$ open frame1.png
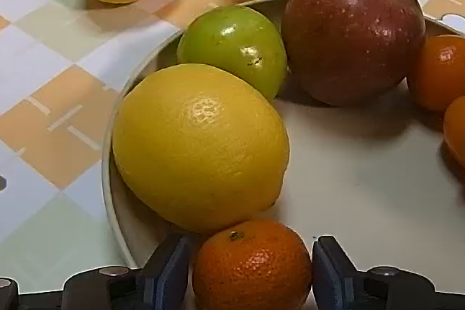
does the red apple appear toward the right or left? right
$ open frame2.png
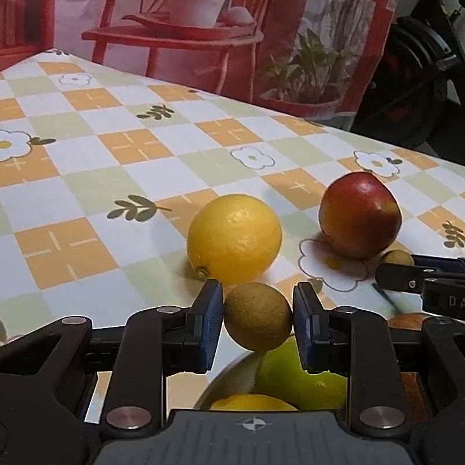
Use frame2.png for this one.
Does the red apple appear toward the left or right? right
